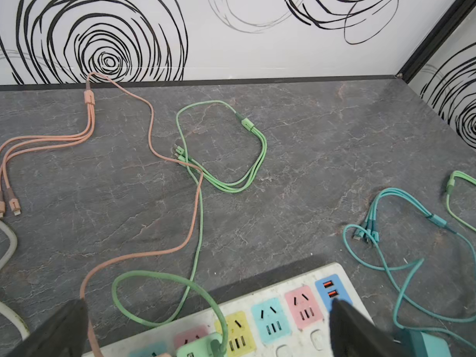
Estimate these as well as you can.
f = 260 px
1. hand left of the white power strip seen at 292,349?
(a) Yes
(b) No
a
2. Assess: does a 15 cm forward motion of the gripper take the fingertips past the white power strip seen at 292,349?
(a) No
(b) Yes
b
